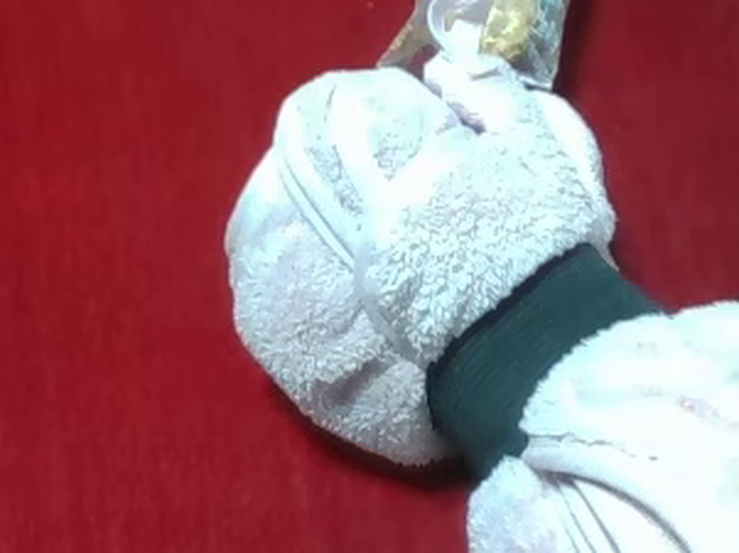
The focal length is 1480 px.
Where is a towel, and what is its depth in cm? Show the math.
Location: (403, 202)
Edge pixels: (281, 387), (518, 82)
Apparent span = sqrt((518 - 281)^2 + (387 - 82)^2) = 386 px
True span ≈ 9.4 cm
Depth = focal length * true span / apparent span = 1480 * 9.4 / 386 = 36.0 cm
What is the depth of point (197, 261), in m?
0.424
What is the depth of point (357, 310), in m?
0.352
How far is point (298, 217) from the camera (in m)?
0.356
